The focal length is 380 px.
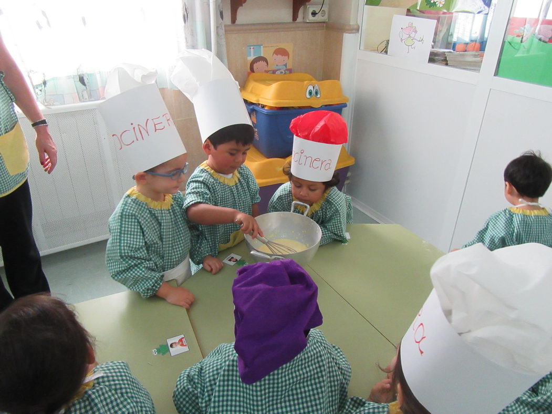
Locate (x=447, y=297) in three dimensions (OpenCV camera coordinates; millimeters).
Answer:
(232, 122, 512)

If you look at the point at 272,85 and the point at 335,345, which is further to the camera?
the point at 272,85

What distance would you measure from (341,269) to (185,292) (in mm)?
446

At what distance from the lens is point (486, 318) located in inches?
18.4

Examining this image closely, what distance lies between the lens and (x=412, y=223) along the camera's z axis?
88.0 inches

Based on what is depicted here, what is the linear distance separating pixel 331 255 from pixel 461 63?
127cm

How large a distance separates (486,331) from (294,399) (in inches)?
13.0

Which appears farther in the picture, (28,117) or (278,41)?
(278,41)

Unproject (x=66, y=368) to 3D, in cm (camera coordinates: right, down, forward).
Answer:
(-31, 23, 55)

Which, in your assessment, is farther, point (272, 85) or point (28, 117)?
point (272, 85)

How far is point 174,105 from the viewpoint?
2.04 m

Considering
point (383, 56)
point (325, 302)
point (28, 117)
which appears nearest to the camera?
point (325, 302)

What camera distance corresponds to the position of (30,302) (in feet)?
1.86

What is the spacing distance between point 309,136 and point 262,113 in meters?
0.87

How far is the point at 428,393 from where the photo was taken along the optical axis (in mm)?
561

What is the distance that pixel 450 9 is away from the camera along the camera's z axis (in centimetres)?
182

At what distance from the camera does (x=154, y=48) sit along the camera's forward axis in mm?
1875

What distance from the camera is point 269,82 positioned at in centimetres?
218

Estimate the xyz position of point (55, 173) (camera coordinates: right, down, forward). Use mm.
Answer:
(-1052, -159, 1802)

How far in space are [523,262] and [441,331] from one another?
14 centimetres

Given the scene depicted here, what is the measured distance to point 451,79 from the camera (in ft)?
5.94

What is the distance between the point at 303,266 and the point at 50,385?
0.66m

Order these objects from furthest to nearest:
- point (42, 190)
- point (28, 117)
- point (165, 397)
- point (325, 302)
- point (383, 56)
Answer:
1. point (383, 56)
2. point (42, 190)
3. point (28, 117)
4. point (325, 302)
5. point (165, 397)
